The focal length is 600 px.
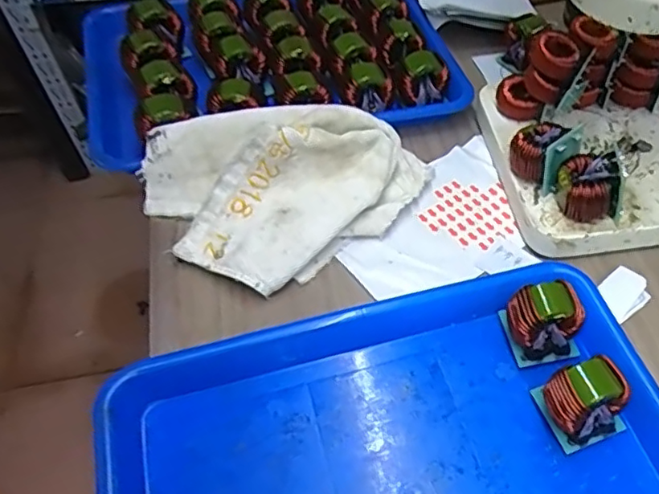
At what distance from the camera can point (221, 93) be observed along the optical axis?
0.53 m

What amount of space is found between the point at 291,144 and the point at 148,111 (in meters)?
0.13

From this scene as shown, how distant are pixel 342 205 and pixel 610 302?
0.21m

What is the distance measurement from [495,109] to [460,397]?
10.98 inches

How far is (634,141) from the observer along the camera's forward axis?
49.6 centimetres

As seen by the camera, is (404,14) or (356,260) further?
(404,14)

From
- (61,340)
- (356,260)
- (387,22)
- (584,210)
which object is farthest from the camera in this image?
(61,340)

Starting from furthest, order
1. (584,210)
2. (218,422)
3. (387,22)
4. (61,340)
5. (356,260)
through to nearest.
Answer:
(61,340)
(387,22)
(356,260)
(584,210)
(218,422)

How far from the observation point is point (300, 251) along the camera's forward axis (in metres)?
0.45

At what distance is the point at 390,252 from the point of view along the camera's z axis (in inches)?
18.58

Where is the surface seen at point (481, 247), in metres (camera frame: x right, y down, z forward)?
(0.123, 0.001, 0.467)

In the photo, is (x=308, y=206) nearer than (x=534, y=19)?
Yes

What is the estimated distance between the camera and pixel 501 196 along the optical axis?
0.50 meters

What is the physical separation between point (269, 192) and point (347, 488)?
9.32 inches

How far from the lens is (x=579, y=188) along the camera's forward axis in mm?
420

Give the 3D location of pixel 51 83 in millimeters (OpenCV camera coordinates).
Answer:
(-616, -365, 1506)

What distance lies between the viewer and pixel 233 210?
1.568 ft

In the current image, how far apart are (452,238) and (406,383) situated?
0.14 m

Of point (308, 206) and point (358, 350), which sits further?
point (308, 206)

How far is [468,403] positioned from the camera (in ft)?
1.24

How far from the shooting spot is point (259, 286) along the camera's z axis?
43.9 centimetres

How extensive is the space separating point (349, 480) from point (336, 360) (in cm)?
8.3

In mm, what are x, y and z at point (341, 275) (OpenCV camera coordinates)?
(11, 23, 458)
